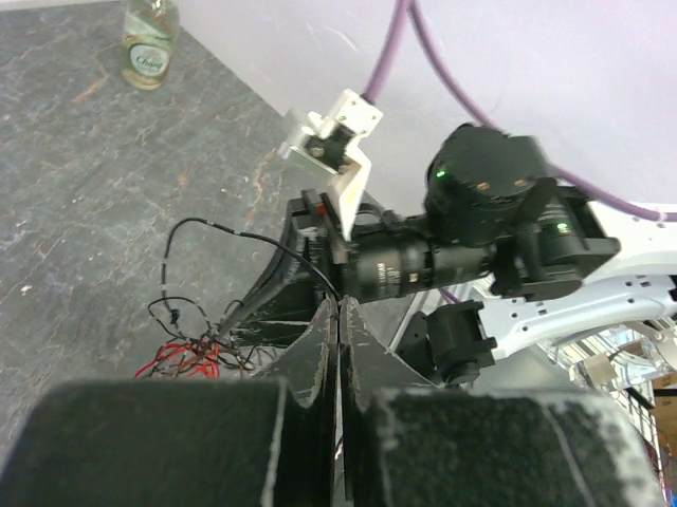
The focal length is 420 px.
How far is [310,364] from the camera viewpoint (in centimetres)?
9.2

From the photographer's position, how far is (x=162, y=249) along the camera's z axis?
491 millimetres

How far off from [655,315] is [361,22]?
57.1 centimetres

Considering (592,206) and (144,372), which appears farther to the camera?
(144,372)

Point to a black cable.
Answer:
[258, 238]

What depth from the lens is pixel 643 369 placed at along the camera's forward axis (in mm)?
694

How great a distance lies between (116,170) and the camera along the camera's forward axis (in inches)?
20.32

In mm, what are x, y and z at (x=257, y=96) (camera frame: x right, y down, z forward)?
(-159, -286, 748)

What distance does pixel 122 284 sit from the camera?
0.444m

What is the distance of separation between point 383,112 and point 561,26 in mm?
286

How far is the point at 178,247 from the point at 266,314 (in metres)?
0.269

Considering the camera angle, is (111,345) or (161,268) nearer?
(111,345)

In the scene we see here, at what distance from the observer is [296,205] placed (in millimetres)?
278

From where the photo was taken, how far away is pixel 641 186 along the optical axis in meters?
0.612

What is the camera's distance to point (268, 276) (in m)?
0.290

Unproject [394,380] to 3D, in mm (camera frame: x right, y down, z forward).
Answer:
(9, 24, 78)

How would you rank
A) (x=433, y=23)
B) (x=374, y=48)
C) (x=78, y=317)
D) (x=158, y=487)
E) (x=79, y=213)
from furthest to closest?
1. (x=374, y=48)
2. (x=433, y=23)
3. (x=79, y=213)
4. (x=78, y=317)
5. (x=158, y=487)

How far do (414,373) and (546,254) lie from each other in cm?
22.8
